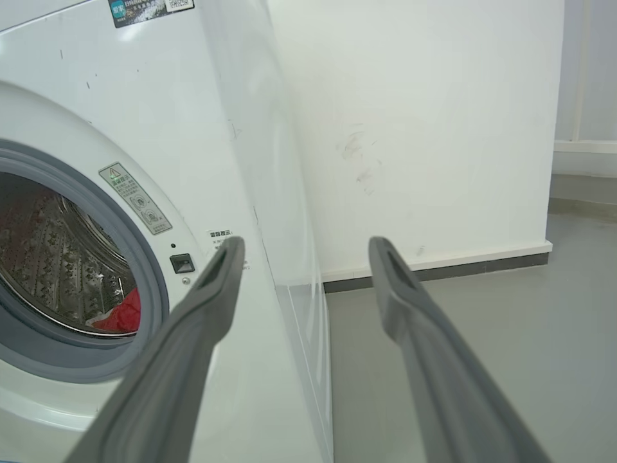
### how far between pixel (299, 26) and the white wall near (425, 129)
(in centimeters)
That's roughly 42.3 centimeters.

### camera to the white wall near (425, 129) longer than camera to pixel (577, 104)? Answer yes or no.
No

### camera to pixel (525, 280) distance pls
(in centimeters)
I'd say 94.0 centimeters.

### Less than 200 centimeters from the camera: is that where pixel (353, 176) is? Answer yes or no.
Yes

